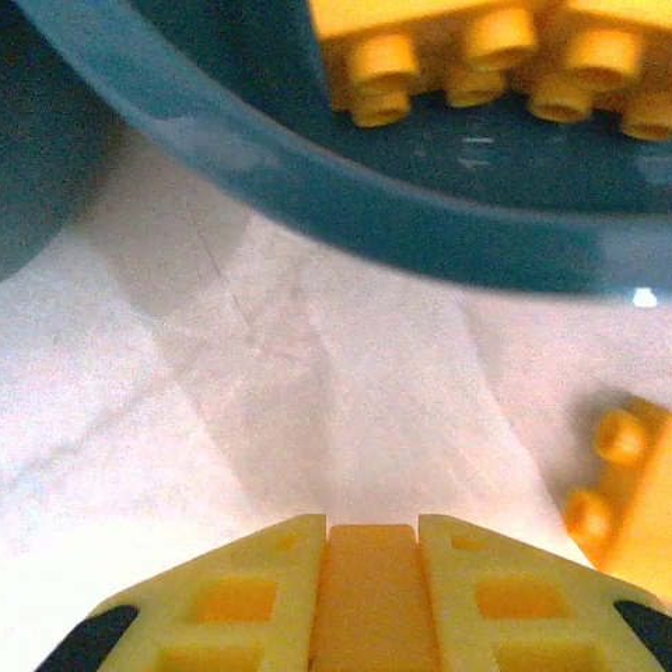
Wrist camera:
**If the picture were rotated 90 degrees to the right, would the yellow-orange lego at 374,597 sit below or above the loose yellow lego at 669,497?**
above

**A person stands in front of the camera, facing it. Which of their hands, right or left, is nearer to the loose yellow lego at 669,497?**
left

